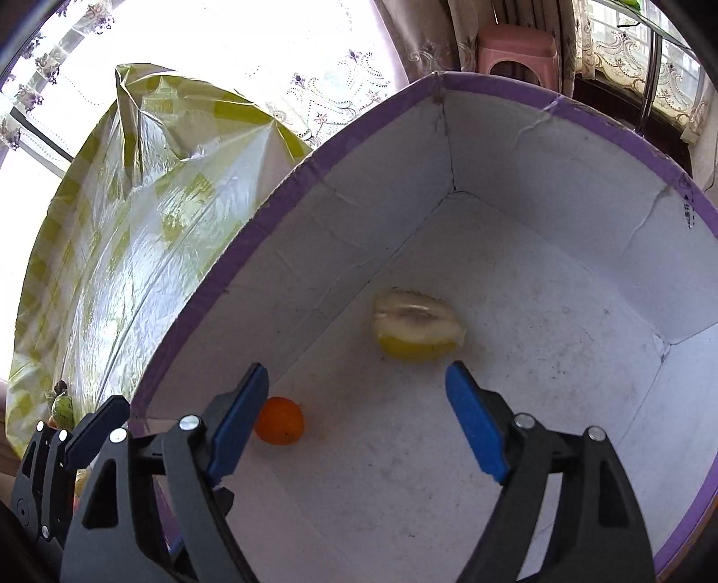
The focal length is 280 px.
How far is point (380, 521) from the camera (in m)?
0.15
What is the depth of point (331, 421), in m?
0.19
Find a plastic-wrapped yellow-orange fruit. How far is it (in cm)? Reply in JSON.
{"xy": [415, 326], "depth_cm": 16.4}
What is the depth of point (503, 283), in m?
0.18
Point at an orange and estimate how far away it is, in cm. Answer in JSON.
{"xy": [280, 422], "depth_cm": 17.1}
